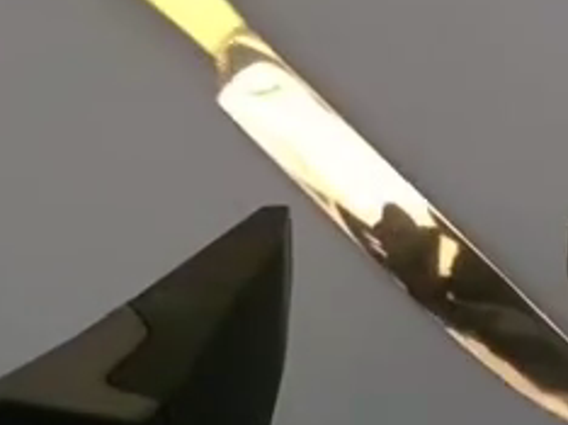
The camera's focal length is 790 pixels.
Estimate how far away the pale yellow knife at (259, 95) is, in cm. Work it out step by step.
Actual size ≈ 1.7 cm
Endpoints: (233, 121), (288, 67)
Apparent size = √((288 − 233)² + (121 − 67)²) = 77 px
Distance from the camera = focal length × actual size / apparent size = 790 × 1.7 / 77 = 17.4 cm
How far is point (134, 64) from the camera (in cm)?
17.8
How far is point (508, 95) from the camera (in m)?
0.16
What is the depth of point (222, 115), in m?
0.17
